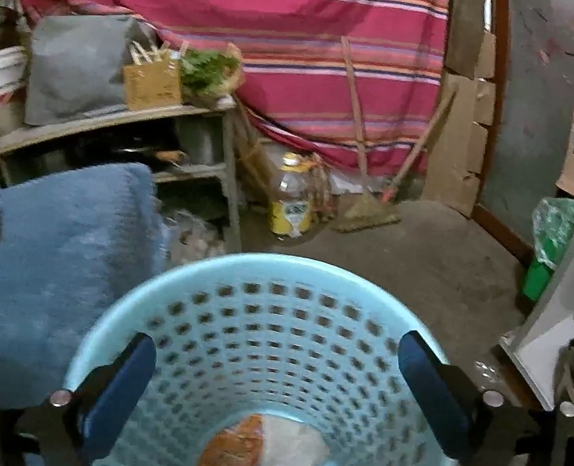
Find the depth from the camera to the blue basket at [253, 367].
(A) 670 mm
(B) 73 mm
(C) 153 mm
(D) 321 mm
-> D
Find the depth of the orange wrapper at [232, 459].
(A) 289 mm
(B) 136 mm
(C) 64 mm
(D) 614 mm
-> A
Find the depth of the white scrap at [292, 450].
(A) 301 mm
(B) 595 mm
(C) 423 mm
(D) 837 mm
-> A
